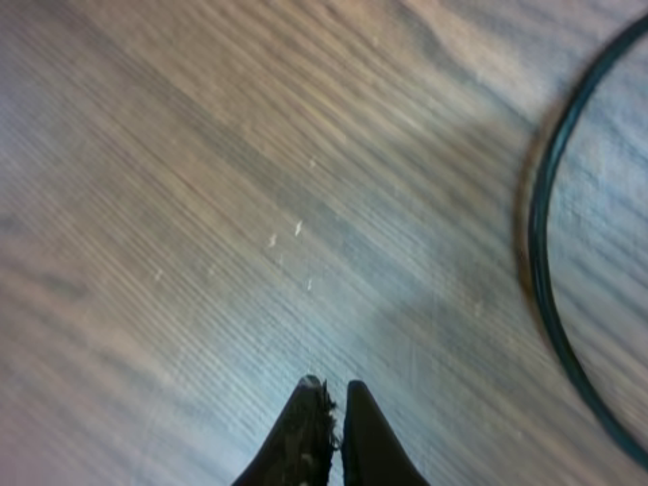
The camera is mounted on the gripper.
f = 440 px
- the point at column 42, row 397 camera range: 0.20 m.
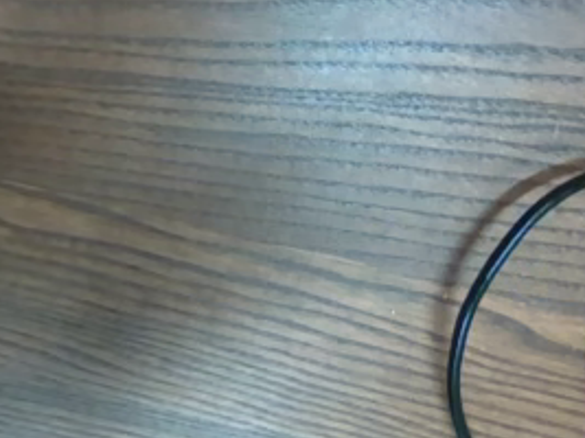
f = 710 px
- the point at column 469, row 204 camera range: 0.26 m.
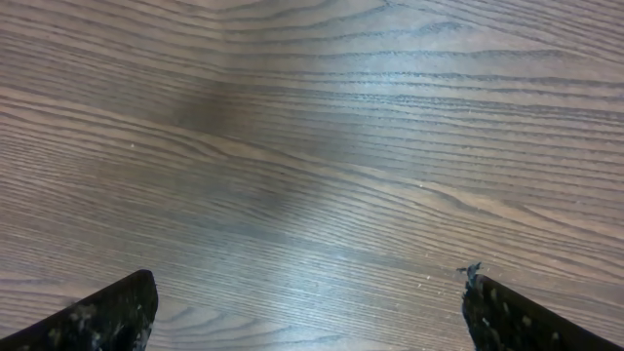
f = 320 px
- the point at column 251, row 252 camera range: 0.28 m.
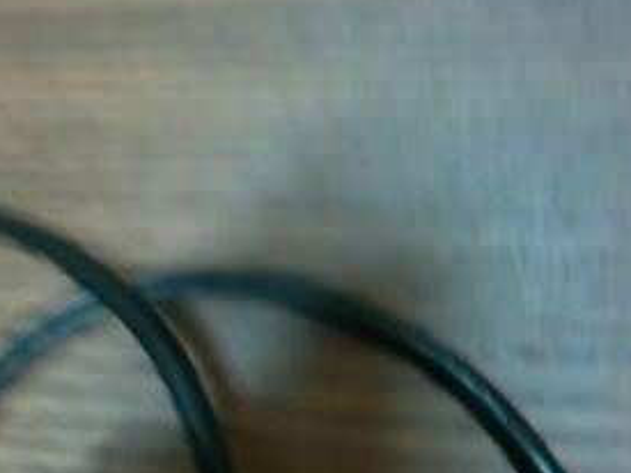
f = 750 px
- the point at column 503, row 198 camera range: 0.12 m.
